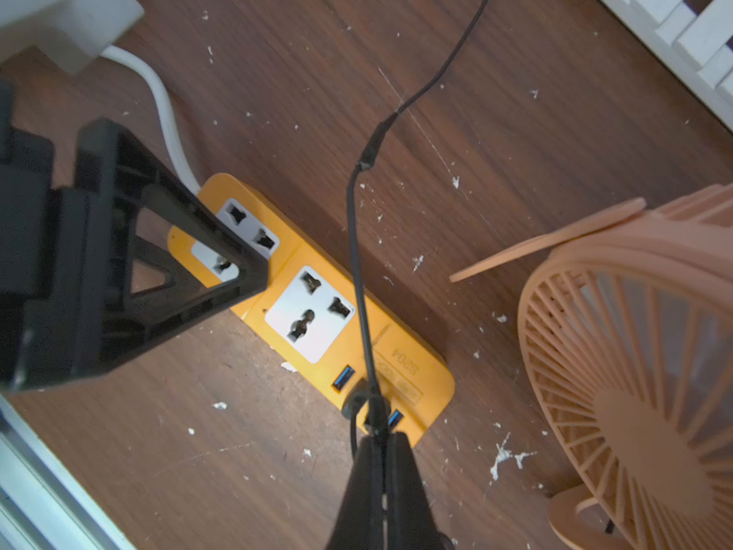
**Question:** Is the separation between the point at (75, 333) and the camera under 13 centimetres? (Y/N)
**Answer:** Y

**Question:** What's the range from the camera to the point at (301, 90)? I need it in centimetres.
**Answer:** 18.5 centimetres

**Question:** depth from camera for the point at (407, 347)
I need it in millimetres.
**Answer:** 154 millimetres

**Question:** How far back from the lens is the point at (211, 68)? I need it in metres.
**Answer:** 0.188 metres

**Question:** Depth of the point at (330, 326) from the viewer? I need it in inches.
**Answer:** 6.0 inches

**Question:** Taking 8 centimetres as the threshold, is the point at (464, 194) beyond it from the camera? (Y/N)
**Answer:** Y

